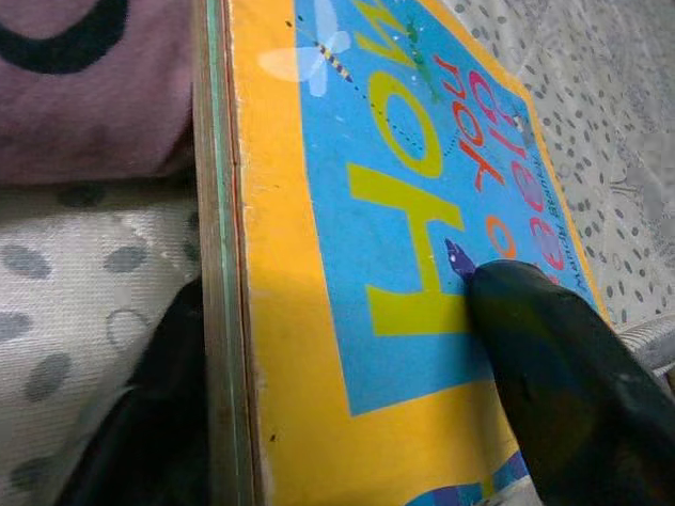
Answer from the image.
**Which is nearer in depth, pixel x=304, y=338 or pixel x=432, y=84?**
pixel x=304, y=338

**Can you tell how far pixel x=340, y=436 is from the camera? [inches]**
2.7

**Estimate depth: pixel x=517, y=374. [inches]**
3.2

